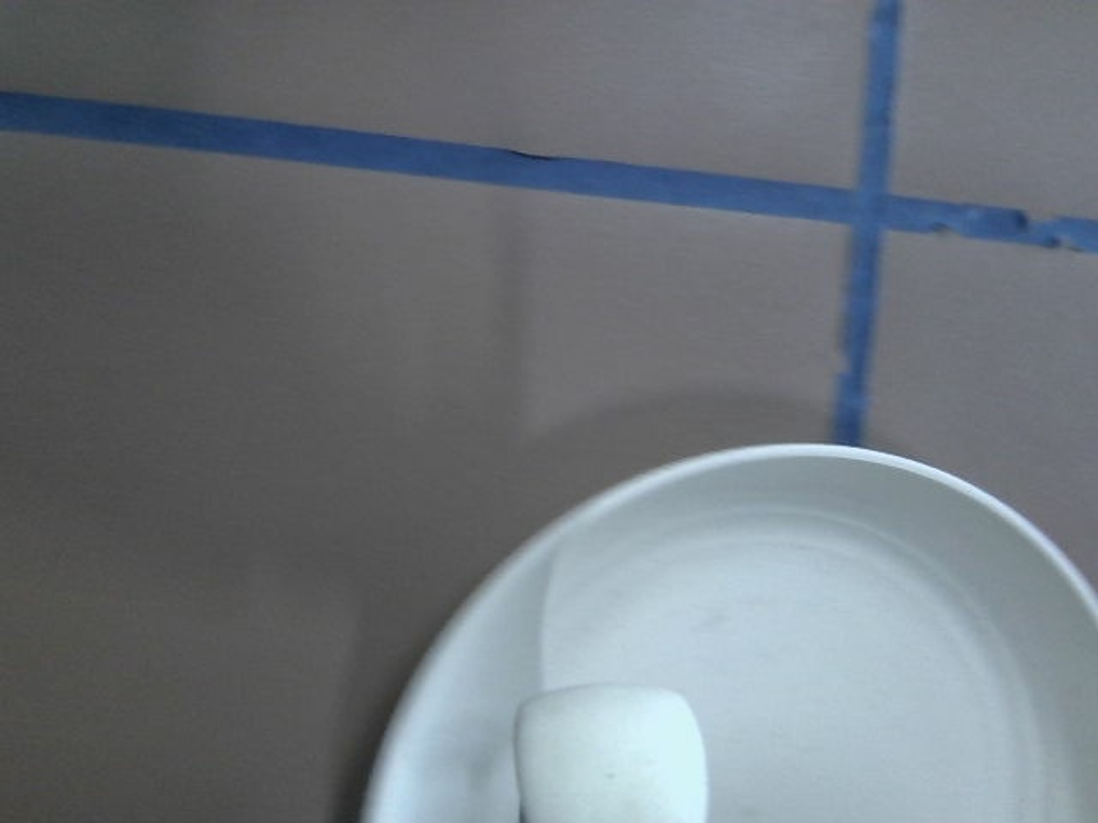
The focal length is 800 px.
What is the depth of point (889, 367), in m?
0.234
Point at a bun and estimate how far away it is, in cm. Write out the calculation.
Pixel: (609, 755)
Endpoints: (517, 754), (704, 754)
Size in pixels = 704 - 517 = 187 px
True size ≈ 3.9 cm
Depth = focal length * true size / size in pixels = 800 * 3.9 / 187 = 16.7 cm
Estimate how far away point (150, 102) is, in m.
0.208
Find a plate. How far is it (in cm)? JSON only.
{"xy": [826, 599], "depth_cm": 22.7}
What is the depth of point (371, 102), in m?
0.216
